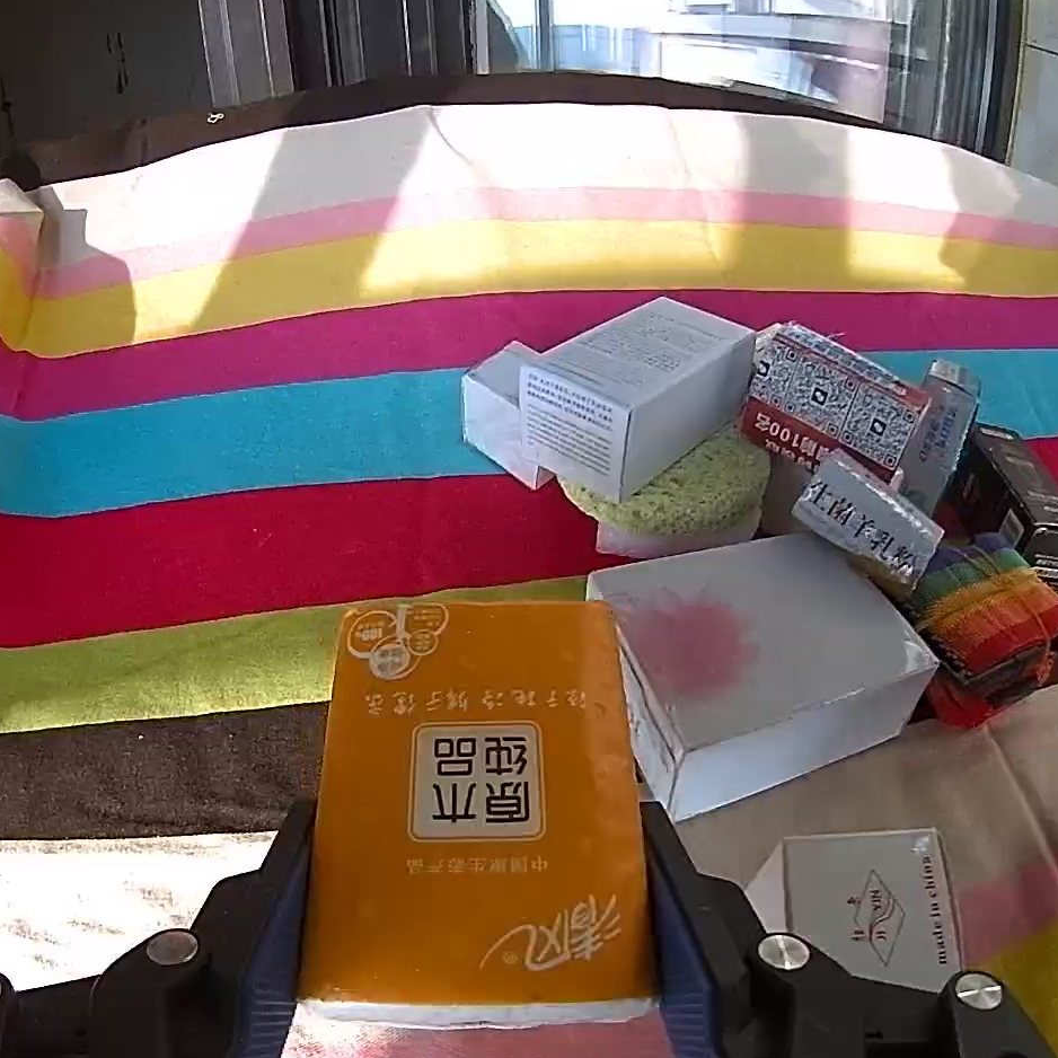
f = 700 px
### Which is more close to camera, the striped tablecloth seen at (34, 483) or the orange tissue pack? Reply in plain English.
Closer: the orange tissue pack

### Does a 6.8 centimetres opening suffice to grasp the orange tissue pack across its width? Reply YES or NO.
YES

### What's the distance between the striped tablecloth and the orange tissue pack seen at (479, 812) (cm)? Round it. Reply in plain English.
Just about 28 centimetres.

